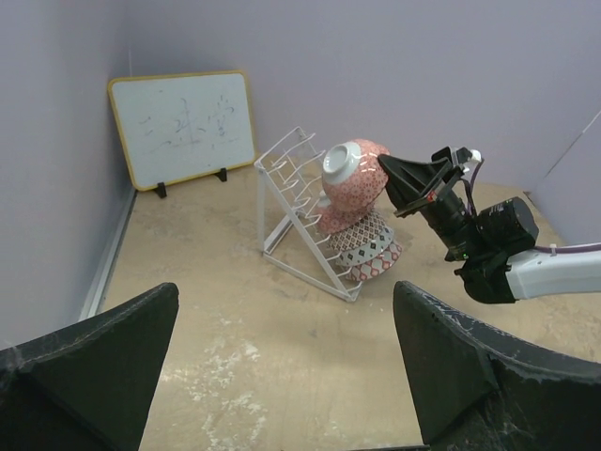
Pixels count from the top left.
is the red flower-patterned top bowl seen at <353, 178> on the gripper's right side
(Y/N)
Y
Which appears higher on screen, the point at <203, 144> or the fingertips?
the point at <203, 144>
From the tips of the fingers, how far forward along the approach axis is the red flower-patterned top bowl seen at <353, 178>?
12.3 inches
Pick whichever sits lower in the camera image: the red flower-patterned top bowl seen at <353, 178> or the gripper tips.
the gripper tips
